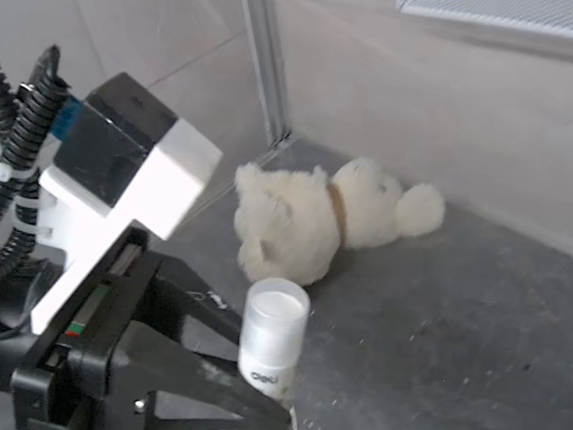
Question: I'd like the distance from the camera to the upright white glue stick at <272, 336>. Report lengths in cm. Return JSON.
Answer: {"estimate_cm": 19.2}

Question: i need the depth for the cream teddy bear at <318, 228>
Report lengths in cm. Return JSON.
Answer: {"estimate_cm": 60.4}

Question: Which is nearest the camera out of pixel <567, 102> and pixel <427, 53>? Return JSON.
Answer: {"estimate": "pixel <567, 102>"}

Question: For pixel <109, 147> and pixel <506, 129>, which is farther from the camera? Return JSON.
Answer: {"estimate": "pixel <506, 129>"}

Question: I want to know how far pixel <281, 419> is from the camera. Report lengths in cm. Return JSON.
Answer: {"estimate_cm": 20.3}

